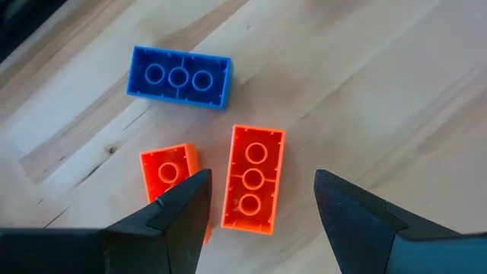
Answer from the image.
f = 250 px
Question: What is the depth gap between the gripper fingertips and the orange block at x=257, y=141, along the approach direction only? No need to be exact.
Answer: 4 cm

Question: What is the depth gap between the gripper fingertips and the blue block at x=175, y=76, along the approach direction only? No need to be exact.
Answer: 7 cm

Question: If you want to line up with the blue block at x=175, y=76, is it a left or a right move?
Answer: left

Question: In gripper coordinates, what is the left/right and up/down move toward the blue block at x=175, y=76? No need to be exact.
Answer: 6 cm to the left and 4 cm up

